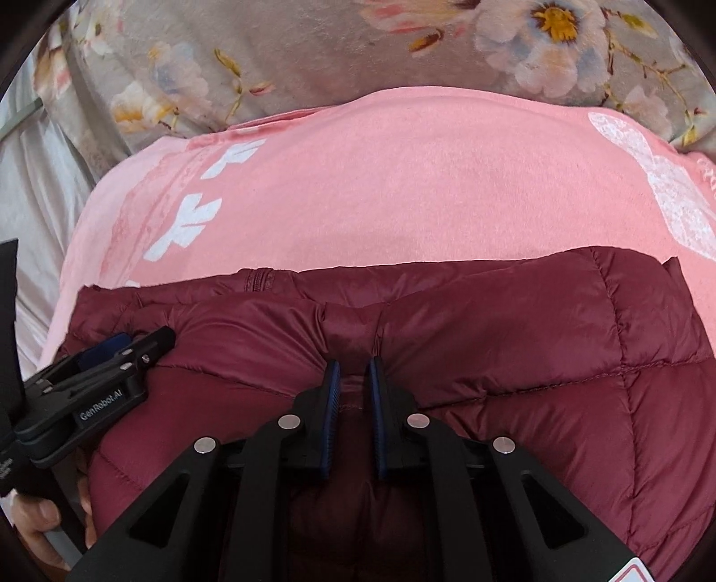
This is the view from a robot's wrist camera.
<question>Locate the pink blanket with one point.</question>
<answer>(425, 188)</answer>
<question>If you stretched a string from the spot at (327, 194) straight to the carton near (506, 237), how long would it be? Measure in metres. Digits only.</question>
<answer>not in the image</answer>
